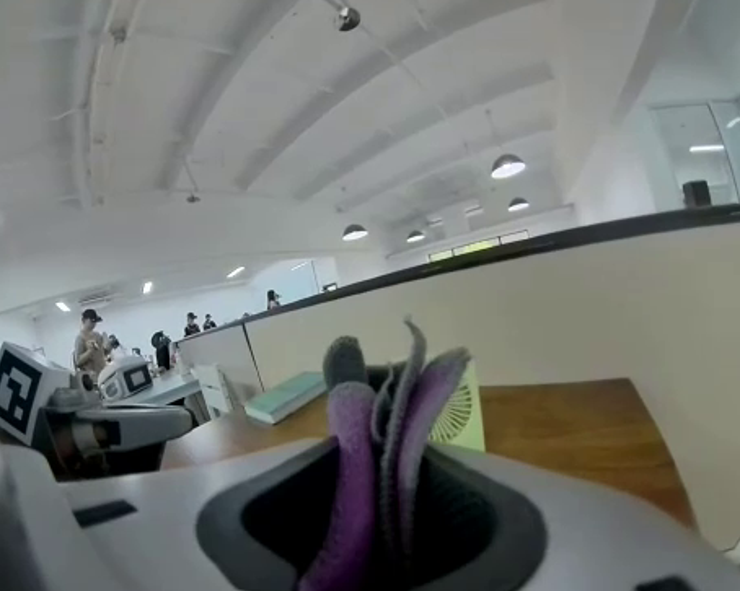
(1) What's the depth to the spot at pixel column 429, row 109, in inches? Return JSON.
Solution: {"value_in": 128.9}
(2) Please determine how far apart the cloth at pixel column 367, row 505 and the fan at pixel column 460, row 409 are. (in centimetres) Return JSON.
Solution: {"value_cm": 24.3}
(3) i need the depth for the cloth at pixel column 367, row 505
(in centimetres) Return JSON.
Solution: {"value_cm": 7.4}
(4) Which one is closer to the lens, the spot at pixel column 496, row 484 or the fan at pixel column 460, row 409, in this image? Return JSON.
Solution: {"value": "spot at pixel column 496, row 484"}
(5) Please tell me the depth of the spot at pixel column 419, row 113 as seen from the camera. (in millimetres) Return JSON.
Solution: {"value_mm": 3339}
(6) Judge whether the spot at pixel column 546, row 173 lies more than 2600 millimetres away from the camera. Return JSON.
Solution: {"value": true}
